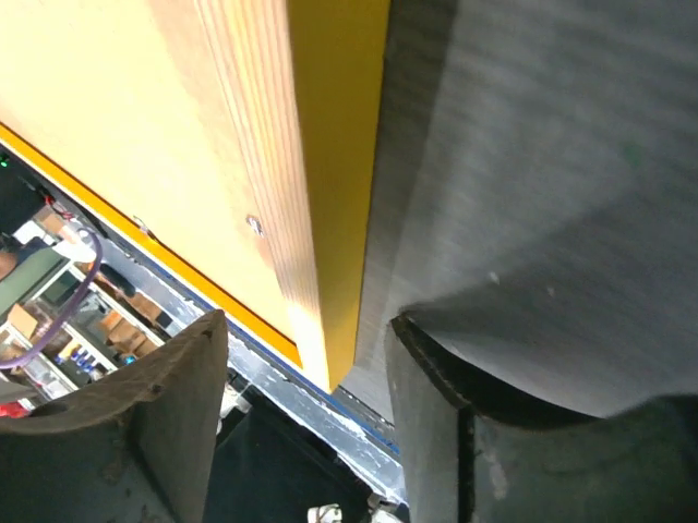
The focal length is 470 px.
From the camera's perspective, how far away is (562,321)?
96 millimetres

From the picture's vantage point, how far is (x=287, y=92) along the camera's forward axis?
0.207 feet

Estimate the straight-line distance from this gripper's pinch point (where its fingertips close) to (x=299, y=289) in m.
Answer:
0.024

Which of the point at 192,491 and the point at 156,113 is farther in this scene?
the point at 156,113

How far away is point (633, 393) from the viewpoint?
10.0cm

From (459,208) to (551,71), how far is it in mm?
34

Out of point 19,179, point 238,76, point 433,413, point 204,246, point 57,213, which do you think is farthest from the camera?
point 57,213

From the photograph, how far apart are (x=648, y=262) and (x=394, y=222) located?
49 millimetres

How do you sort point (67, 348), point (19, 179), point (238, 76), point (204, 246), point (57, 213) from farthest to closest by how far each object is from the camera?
point (67, 348) > point (57, 213) > point (19, 179) > point (204, 246) > point (238, 76)

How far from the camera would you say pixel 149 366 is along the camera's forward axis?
9.6cm

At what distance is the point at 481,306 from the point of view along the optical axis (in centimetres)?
11.1

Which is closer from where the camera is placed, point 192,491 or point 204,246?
point 192,491

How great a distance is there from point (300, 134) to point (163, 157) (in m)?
0.097

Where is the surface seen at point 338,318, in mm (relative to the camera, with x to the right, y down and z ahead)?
(-3, 18, 150)

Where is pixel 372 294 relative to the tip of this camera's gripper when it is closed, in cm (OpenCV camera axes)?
(2.1, -1.0, 0.1)

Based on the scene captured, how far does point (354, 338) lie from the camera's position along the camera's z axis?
188 millimetres

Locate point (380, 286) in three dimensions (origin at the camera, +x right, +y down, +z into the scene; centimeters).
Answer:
(0.9, 0.7, 13.8)

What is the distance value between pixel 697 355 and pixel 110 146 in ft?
0.614

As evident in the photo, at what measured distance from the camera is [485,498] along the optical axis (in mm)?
64

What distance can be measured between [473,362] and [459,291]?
0.122 ft

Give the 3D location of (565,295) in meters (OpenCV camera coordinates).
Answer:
(0.039, 0.006, 0.088)

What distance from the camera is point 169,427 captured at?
0.085 meters

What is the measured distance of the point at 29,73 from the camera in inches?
6.85

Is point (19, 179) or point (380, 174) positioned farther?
point (19, 179)

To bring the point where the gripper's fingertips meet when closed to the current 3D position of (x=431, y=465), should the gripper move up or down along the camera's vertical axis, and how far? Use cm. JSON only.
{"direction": "down", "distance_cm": 1.9}

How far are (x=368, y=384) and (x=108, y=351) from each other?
424.4 centimetres

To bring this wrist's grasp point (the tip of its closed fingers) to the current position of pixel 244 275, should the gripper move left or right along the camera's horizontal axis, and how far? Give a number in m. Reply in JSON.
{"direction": "left", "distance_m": 0.030}
